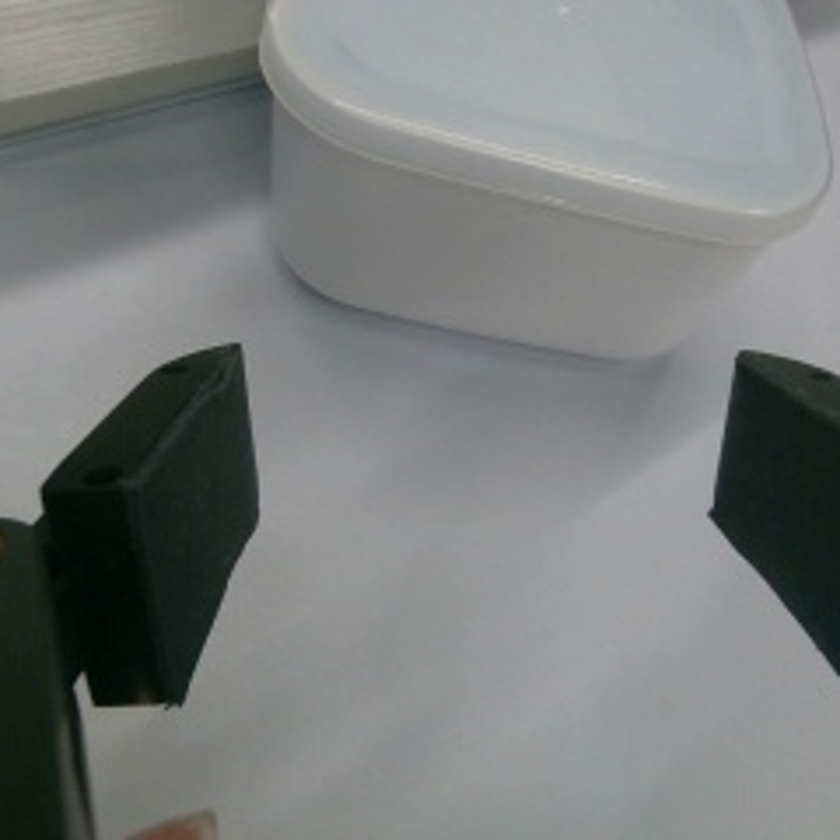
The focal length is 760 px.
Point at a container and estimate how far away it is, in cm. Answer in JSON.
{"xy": [544, 166], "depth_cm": 14.2}
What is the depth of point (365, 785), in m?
0.135
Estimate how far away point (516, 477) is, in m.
0.174
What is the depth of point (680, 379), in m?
0.202
